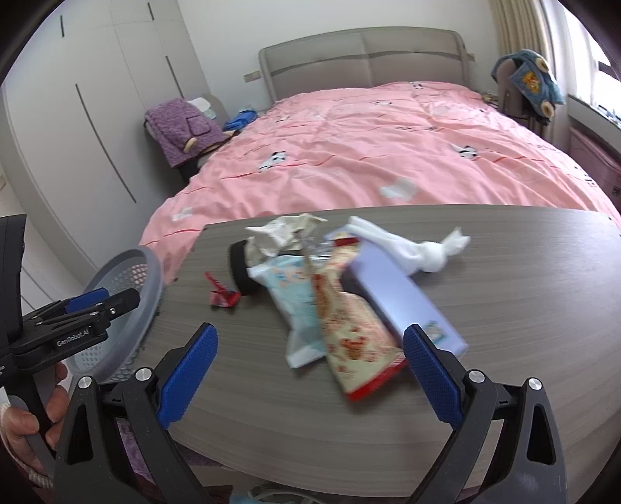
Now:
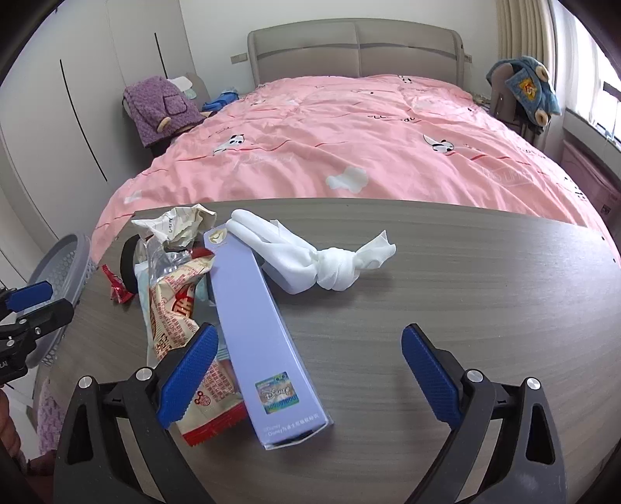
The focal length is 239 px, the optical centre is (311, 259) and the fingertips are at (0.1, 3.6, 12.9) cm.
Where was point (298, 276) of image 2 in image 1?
[410, 263]
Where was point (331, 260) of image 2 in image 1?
[431, 250]
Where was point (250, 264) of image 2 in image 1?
[382, 256]
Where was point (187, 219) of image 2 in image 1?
[296, 226]
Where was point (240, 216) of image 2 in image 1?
[356, 221]
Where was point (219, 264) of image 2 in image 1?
[365, 259]
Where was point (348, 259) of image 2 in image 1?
[438, 249]
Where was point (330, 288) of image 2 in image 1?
[428, 271]
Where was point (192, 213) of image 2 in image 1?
[302, 221]
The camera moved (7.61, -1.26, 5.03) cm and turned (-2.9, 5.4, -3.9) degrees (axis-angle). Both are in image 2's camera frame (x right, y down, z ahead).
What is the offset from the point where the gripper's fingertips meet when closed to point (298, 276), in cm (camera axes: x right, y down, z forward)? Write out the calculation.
Same point in image 1: (410, 263)
Lens distortion: too large to triangulate
Estimated depth ≈ 15.0 cm
Right of the camera = (x − centre x) × depth / focal length = (298 − 311) × 15.0 / 239 = -0.8 cm
Down from the camera = (y − centre y) × depth / focal length = (276 − 259) × 15.0 / 239 = 1.1 cm
Offset = (right, down, depth) − fingertips = (-0.8, 1.1, 15.0) − (0.1, 3.6, 12.9) = (-0.9, -2.5, 2.1) cm
Between the fingers? no
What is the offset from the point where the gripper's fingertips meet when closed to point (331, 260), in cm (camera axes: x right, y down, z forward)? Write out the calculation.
Same point in image 1: (431, 250)
Lens distortion: too large to triangulate
Estimated depth ≈ 15.6 cm
Right of the camera = (x − centre x) × depth / focal length = (331 − 311) × 15.6 / 239 = 1.3 cm
Down from the camera = (y − centre y) × depth / focal length = (260 − 259) × 15.6 / 239 = 0.1 cm
Offset = (right, down, depth) − fingertips = (1.3, 0.1, 15.6) − (0.1, 3.6, 12.9) = (1.2, -3.5, 2.7) cm
Between the fingers? no
